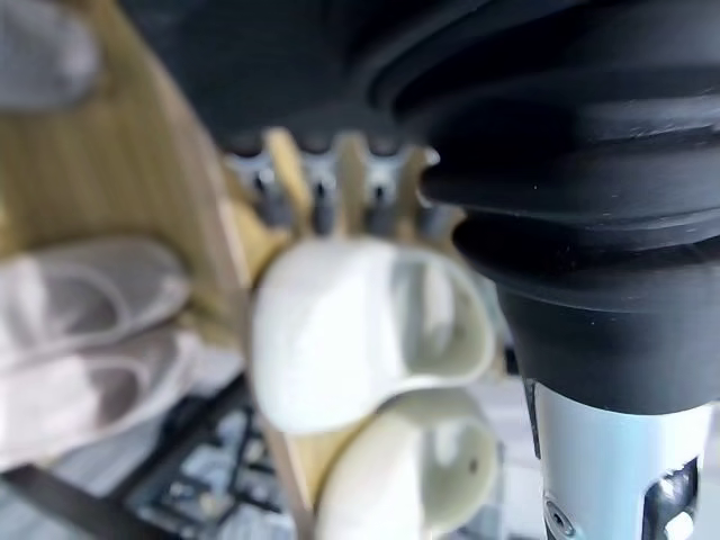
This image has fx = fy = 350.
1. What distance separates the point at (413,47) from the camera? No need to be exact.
6cm
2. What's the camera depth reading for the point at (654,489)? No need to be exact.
9cm
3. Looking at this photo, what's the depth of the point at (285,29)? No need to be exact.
6cm
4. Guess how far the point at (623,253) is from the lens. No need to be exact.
7cm
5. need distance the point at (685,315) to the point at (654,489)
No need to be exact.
5cm
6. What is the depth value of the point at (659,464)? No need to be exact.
9cm
